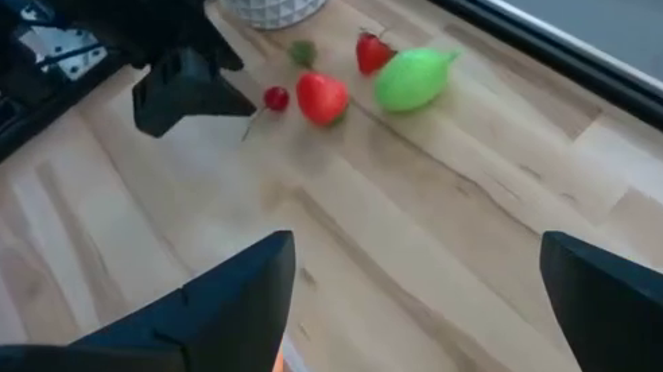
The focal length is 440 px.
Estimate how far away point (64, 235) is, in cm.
42.4
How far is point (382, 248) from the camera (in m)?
0.349
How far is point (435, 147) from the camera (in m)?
0.379
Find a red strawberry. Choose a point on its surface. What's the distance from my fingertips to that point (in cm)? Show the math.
Where the fingertips would meet: pixel (432, 250), depth ≈ 10.9 cm
Red strawberry: pixel (373, 53), depth ≈ 41.2 cm
Ahead = object depth - fingertip depth = 41.2 - 10.9 = 30.3 cm
Right of the fingertips ≈ -2.5 cm
Down from the fingertips ≈ -13.3 cm
Total distance = sqrt(ahead^2 + right^2 + down^2) = sqrt(30.3^2 + (-2.5)^2 + (-13.3)^2) = 33.2 cm
